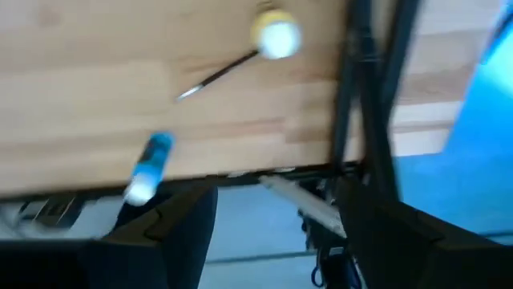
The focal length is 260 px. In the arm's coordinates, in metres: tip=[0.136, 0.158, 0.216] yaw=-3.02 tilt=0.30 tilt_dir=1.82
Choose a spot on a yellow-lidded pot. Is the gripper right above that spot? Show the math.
Yellow-lidded pot: at (276, 36)
Where the gripper would land: (257, 34)
Error right in the image ≈ 0.011 m
Error up in the image ≈ 0.023 m
Image right, in the arm's axes = (cos(yaw), sin(yaw)) = (cos(-3.02), sin(-3.02)) = (-0.993, -0.121)
Image up, in the arm's axes = (-sin(yaw), cos(yaw)) = (0.121, -0.993)
Move = error right · image right + error up · image up = 0.011 · (-0.993, -0.121) + 0.023 · (0.121, -0.993) = (-0.008, -0.024) m
Goal = tip + move = (0.136, 0.158) + (-0.008, -0.024) = (0.128, 0.134) m
Length of the move = √((-0.008)² + (-0.024)²) = 0.025 m
Lined up (within 0.02 m)? 0.025 ≥ 0.02, so no
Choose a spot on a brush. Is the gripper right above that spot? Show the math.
Brush: at (220, 72)
Where the gripper would land: (257, 34)
Error right in the image ≈ -0.043 m
Error up in the image ≈ -0.042 m
Image right, in the arm's axes = (cos(yaw), sin(yaw)) = (cos(-3.02), sin(-3.02)) = (-0.993, -0.121)
Image up, in the arm's axes = (-sin(yaw), cos(yaw)) = (0.121, -0.993)
Move = error right · image right + error up · image up = -0.043 · (-0.993, -0.121) + (-0.042) · (0.121, -0.993) = (0.038, 0.047) m
Goal = tip + move = (0.136, 0.158) + (0.038, 0.047) = (0.174, 0.205) m
Length of the move = √(0.038² + 0.047²) = 0.060 m
Lined up (within 0.02 m)? 0.060 ≥ 0.02, so no
